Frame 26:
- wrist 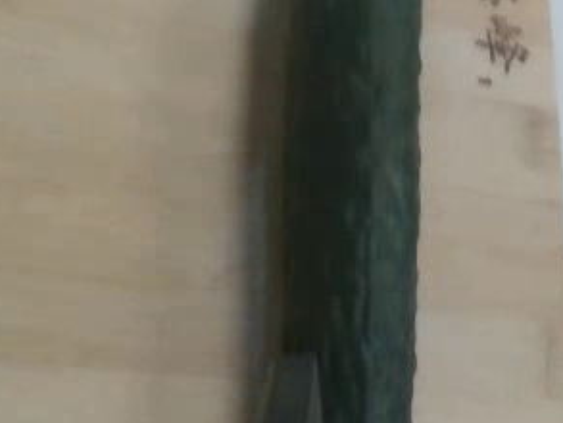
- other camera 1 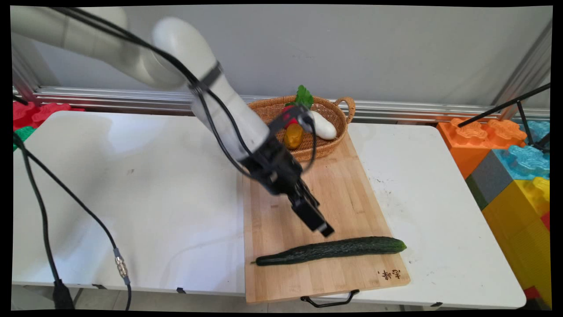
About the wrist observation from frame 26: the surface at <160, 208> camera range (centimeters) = 32.2
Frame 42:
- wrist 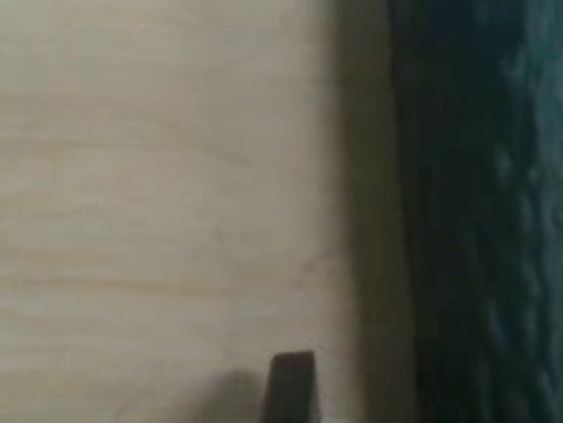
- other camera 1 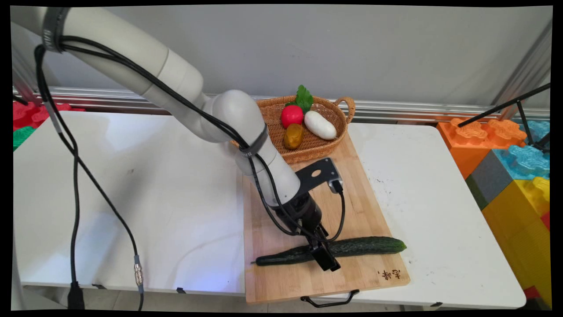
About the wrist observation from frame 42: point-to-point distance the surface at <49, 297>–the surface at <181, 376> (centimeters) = 2.6
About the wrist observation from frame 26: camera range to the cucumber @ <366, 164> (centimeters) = 30.7
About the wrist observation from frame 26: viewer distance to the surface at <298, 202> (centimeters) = 31.3
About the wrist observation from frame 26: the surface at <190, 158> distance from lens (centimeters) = 32.9
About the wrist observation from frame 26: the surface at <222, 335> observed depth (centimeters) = 31.7
